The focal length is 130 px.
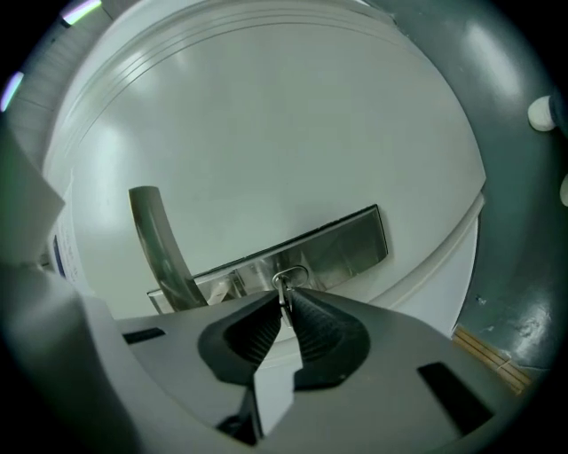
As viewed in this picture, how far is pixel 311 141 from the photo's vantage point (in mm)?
146

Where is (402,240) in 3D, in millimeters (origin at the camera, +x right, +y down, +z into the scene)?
(181, 25, 168)

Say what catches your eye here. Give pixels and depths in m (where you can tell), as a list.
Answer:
- lock plate (346, 240): 0.151 m
- lever handle (161, 249)
- door (267, 134): 0.140 m
- key (288, 277)

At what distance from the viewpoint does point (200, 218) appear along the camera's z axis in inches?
5.78

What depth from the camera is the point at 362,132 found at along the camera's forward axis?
14.5 cm

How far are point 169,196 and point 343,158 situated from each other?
225 mm

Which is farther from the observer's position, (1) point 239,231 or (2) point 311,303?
(1) point 239,231

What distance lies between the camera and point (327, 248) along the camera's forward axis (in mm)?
150

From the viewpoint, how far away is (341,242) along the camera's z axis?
0.151 m

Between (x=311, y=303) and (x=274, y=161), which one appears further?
(x=274, y=161)

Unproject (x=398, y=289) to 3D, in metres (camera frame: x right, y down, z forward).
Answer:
(0.220, 0.126, 0.202)

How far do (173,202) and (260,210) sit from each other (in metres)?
0.113

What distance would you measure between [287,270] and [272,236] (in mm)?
44

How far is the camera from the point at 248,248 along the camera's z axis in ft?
0.504

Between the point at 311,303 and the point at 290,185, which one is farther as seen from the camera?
the point at 290,185

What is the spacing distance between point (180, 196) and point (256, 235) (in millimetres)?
107

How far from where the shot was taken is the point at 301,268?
149 millimetres

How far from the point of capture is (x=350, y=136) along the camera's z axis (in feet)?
0.478
